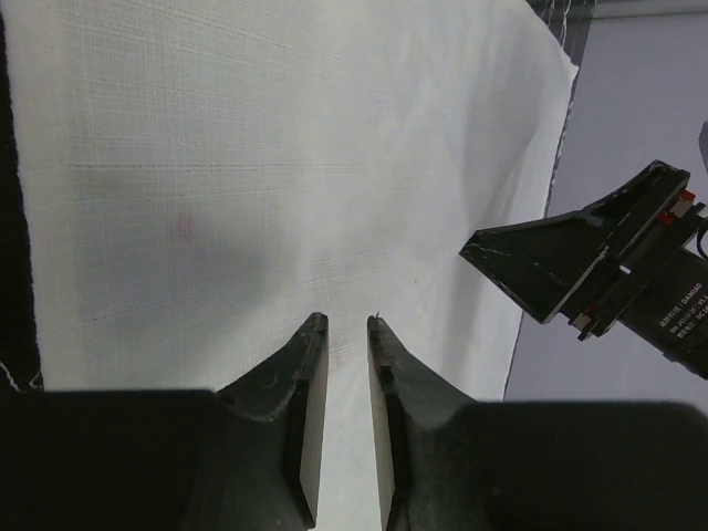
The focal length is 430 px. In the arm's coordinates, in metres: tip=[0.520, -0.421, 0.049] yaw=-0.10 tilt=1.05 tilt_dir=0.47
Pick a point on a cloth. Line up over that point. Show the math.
Cloth: at (241, 166)
Where the gripper would land: (285, 302)
Offset right in the image ≈ -0.015 m
Offset up in the image ≈ 0.053 m
Image right, in the arm's axes = (cos(yaw), sin(yaw)) = (cos(-0.10), sin(-0.10)) = (0.995, -0.100)
Image up, in the arm's axes = (-sin(yaw), cos(yaw)) = (0.100, 0.995)
Move = offset right * image right + offset up * image up = -0.015 * (0.995, -0.100) + 0.053 * (0.100, 0.995) = (-0.010, 0.054) m
New position = tip + move = (0.520, -0.421) + (-0.010, 0.054) = (0.510, -0.367) m
Length of the move = sqrt((-0.010)^2 + 0.054^2) = 0.055 m
Lined up already (within 0.02 m)? 0.055 >= 0.02, so no
